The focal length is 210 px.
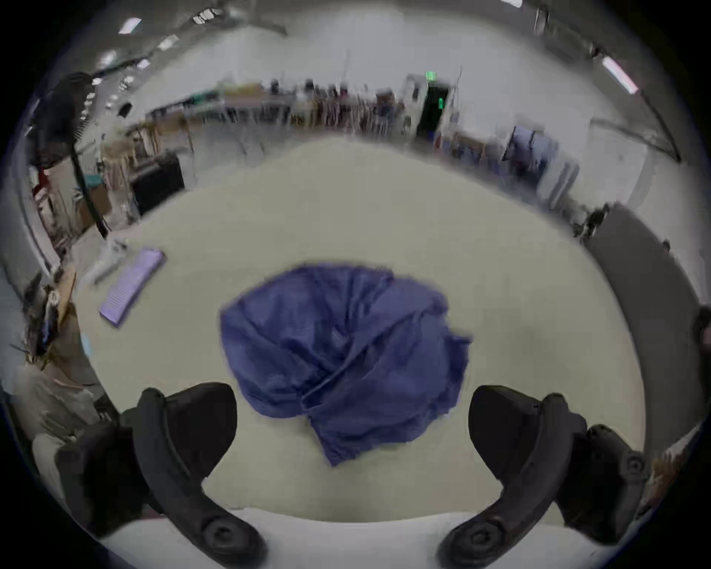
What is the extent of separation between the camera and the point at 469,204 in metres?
0.595

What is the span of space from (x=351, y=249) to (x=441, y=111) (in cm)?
747.4

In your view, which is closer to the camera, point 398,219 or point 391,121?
point 398,219

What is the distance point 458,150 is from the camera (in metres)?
4.765

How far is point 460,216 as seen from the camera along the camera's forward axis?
1.660 feet

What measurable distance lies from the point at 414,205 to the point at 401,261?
0.231m

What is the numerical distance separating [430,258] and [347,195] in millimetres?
244

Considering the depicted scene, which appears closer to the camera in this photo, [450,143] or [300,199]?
[300,199]

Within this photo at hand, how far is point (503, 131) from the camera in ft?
13.486

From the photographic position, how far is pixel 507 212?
2.198 feet

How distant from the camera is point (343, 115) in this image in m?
4.036

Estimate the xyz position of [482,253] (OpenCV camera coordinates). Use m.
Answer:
(0.281, -0.072, 0.408)

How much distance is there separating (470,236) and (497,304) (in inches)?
8.09

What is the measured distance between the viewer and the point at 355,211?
0.416 metres

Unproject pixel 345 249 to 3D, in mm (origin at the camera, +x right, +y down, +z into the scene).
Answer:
(-17, -57, 332)

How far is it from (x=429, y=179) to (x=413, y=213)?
1.132 ft

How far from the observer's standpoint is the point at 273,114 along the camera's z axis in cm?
409.5

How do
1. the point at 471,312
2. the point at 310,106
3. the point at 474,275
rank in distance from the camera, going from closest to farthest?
the point at 471,312 < the point at 474,275 < the point at 310,106

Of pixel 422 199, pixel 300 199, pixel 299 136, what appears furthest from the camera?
pixel 299 136

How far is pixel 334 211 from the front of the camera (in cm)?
40.4

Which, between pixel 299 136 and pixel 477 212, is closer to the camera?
pixel 477 212

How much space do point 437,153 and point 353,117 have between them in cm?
213.1

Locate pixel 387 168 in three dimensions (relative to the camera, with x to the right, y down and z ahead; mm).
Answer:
(110, -409, 659)
